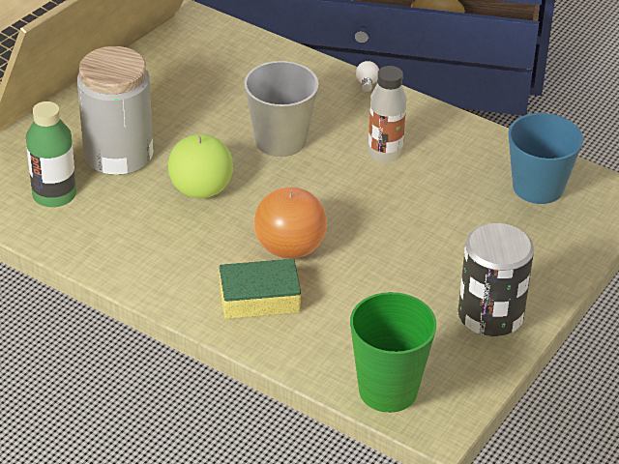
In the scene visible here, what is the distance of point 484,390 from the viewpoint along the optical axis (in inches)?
73.60

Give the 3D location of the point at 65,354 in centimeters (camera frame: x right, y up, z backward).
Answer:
(-38.7, -19.4, -276.0)

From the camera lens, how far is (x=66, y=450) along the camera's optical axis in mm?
2612

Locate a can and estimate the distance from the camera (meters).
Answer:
(495, 279), 1.865 meters

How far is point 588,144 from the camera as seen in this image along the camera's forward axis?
3.180 meters

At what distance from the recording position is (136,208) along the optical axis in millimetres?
2075

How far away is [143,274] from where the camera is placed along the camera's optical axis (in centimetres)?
199.1

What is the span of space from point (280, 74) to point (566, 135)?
14.09 inches

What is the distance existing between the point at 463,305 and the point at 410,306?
11.1 cm

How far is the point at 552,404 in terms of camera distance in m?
2.703

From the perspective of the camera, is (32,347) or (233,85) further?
(32,347)

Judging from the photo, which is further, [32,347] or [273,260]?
[32,347]

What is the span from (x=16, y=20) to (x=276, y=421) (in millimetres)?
745

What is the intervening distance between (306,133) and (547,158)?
297 millimetres

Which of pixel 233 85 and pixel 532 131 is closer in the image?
pixel 532 131

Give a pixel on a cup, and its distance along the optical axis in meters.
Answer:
(392, 333), 1.856 meters

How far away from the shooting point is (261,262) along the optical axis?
196.1 centimetres

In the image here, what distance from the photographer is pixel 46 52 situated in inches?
82.28

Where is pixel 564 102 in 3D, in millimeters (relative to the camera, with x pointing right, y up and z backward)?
(478, 242, -3270)
